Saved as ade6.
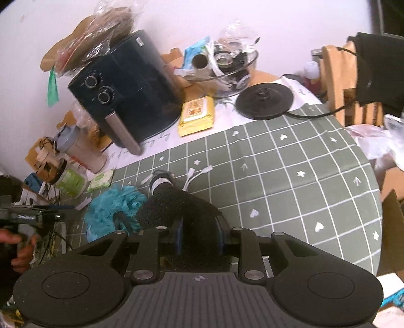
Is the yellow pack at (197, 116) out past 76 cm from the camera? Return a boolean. false
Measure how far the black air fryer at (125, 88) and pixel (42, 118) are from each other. 92.6 cm
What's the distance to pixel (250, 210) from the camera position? 29.8 cm
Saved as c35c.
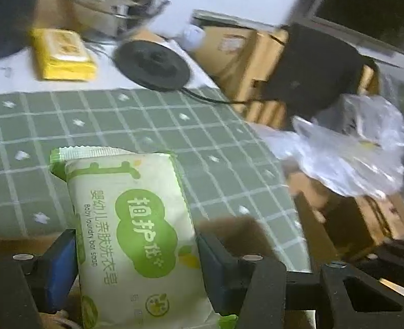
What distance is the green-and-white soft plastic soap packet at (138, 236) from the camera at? 13.9 cm
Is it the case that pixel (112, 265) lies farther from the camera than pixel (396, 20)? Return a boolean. false
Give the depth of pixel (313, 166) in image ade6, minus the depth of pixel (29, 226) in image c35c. -9.8 cm
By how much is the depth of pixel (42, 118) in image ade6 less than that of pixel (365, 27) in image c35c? 56.2 cm
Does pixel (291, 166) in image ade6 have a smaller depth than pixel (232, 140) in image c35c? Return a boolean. true
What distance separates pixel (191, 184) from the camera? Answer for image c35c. 54.5 cm
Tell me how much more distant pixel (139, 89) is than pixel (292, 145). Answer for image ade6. 8.4 cm
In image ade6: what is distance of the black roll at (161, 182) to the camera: 35.4 cm
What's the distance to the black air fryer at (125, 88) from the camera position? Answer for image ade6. 39.9 cm
